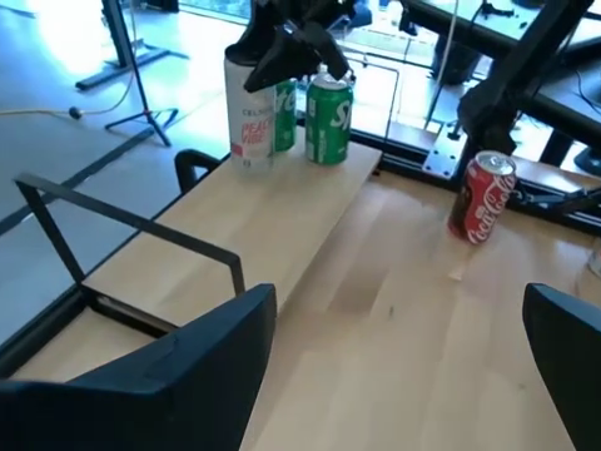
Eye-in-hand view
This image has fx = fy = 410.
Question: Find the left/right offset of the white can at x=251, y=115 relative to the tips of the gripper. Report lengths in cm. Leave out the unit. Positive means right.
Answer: -14.2

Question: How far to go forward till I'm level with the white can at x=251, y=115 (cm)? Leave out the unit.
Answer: 41.5

